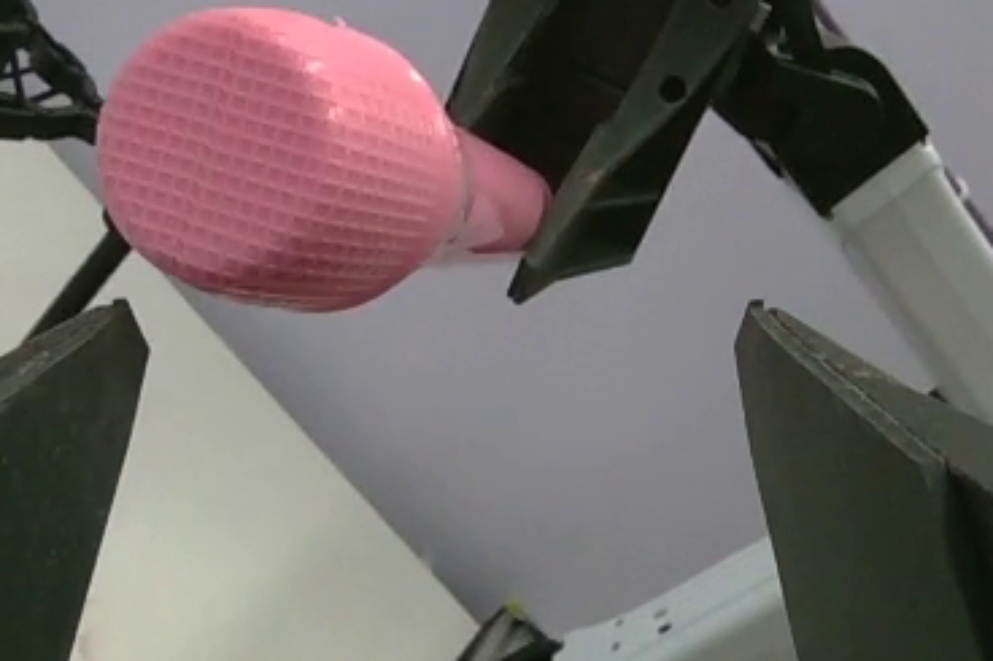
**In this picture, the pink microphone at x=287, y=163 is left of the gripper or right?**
The side of the gripper that the pink microphone at x=287, y=163 is on is the left.

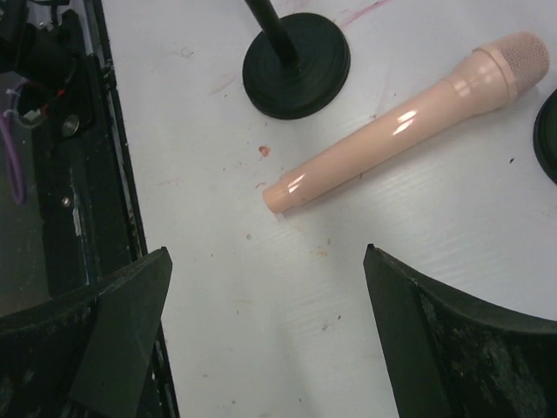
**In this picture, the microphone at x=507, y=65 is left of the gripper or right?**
The side of the gripper that the microphone at x=507, y=65 is on is the right.

